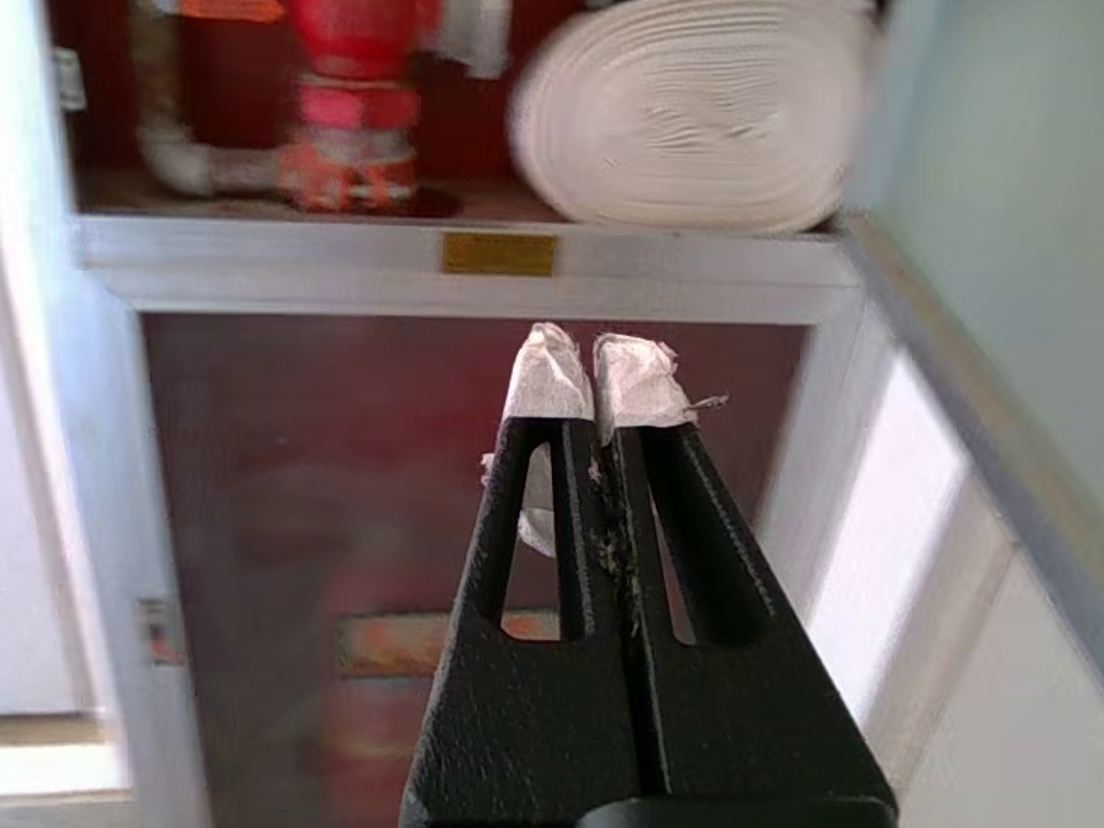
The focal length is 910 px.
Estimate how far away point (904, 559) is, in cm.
76.6
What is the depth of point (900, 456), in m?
0.770
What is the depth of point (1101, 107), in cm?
42.3
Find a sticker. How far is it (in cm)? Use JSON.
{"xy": [517, 255], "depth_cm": 69.0}
